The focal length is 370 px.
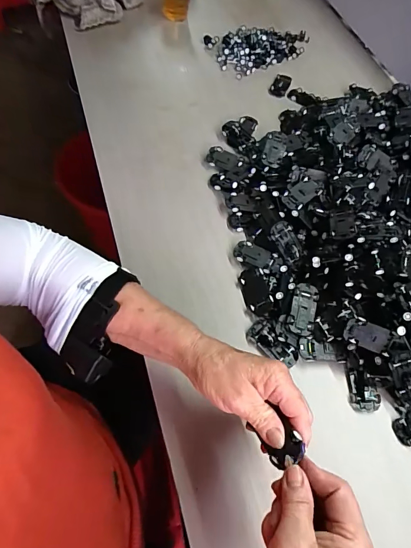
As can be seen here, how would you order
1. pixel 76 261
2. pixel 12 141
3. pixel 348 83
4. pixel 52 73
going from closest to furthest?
pixel 76 261 < pixel 348 83 < pixel 12 141 < pixel 52 73

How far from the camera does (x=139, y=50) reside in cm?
71.1

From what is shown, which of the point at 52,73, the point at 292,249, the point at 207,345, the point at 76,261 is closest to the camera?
the point at 207,345

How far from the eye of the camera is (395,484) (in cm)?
37.7

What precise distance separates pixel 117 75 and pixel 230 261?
0.43 metres

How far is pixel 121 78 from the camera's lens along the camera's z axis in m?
0.67

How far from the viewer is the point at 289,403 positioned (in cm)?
31.1

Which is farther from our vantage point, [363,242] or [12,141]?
[12,141]

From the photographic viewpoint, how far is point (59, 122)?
1.60 meters

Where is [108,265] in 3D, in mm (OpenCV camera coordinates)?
(-97, -9, 383)

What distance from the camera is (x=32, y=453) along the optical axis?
24.8 cm

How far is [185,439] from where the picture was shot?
393 mm

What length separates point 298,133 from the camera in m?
0.56

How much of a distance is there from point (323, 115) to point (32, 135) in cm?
139.9

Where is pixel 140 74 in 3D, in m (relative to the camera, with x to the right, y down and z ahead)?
(-0.117, -0.366, 0.681)

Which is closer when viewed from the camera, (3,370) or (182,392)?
(3,370)

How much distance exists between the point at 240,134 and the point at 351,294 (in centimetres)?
31.6

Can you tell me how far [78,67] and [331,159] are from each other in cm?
49.4

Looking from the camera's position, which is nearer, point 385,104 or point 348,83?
point 385,104

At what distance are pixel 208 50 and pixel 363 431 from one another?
0.69 metres

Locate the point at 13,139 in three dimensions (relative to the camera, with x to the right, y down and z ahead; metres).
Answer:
(-0.778, -0.551, 1.564)

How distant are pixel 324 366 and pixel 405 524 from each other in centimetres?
16.6

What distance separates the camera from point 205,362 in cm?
32.7
